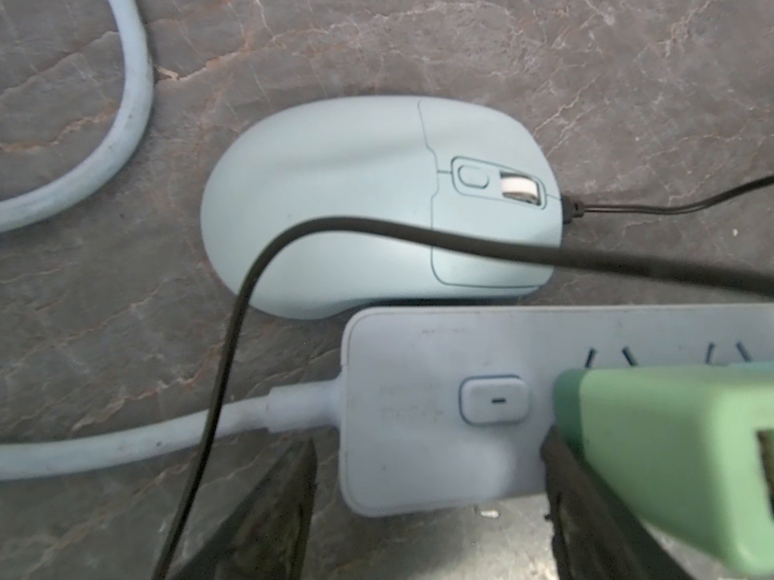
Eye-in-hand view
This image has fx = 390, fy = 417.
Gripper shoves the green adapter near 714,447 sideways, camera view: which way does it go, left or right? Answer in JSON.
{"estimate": "right"}
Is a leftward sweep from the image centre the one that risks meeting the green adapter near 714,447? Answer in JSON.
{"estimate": "no"}
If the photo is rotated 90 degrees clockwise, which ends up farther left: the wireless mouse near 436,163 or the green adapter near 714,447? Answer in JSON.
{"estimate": "the green adapter"}
